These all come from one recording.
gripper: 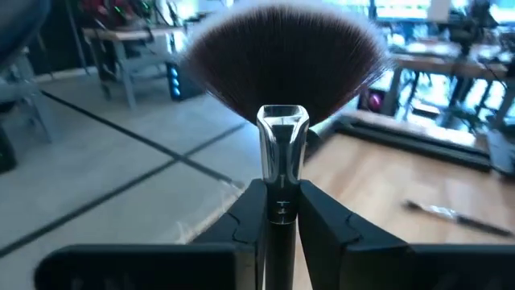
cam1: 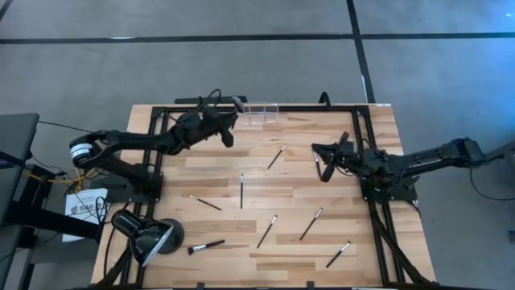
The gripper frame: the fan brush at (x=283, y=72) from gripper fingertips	48 mm
